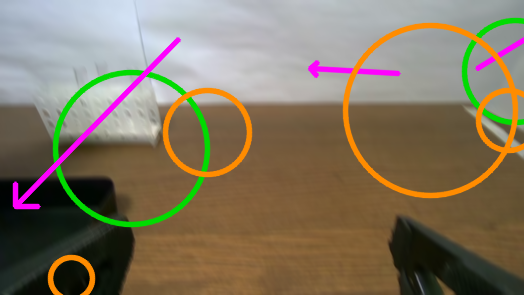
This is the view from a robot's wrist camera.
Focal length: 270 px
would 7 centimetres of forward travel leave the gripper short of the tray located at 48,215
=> yep
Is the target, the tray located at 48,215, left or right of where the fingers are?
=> Pretty sure it's left.
